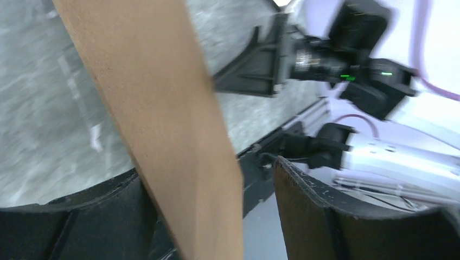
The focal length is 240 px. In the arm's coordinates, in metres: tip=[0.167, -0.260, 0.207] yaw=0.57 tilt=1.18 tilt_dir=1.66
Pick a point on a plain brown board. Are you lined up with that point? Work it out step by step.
Plain brown board: at (170, 154)
Where the gripper would land if lowered straight down: (104, 152)
Error right in the image ≈ -0.026 m (measured parallel to the ground, though from here the point appears right of the landing spot)
Error up in the image ≈ 0.002 m
Image right, in the arm's axes = (cos(yaw), sin(yaw)) = (cos(0.57), sin(0.57)) = (0.842, 0.540)
Image up, in the arm's axes = (-sin(yaw), cos(yaw)) = (-0.540, 0.842)
Move = error right × image right + error up × image up = -0.026 × (0.842, 0.540) + 0.002 × (-0.540, 0.842) = (-0.023, -0.012) m
New position = tip + move = (0.167, -0.260) + (-0.023, -0.012) = (0.144, -0.272) m
Distance to move = √((-0.023)² + (-0.012)²) = 0.026 m
Lined up (within 0.02 m)? 0.026 ≥ 0.02, so no
